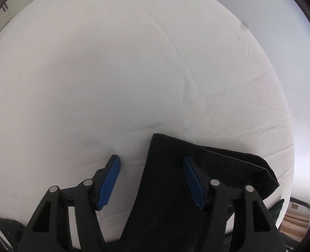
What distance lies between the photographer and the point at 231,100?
142 mm

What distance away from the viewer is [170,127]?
0.137 meters

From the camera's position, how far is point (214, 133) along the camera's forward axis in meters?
0.139

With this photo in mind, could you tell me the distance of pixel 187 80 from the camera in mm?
141

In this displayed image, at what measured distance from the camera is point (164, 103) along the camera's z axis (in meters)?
0.139

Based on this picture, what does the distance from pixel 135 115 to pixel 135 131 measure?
17 mm

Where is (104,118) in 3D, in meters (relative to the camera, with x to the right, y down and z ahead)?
(-0.055, -0.009, 0.131)

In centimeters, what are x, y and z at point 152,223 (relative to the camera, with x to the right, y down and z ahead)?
(-0.2, 11.6, 11.8)

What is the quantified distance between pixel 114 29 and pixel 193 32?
0.121m

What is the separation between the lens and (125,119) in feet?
0.438

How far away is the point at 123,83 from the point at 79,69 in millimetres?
69

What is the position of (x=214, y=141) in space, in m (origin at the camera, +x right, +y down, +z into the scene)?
(0.070, 0.019, 0.139)

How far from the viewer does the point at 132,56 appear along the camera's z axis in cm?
14.1

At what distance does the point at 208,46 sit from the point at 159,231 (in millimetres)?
262

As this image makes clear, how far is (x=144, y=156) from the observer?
5.34 inches

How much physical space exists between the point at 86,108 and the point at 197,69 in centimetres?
14.3

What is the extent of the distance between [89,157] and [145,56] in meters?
0.140

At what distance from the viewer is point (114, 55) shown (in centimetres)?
14.0
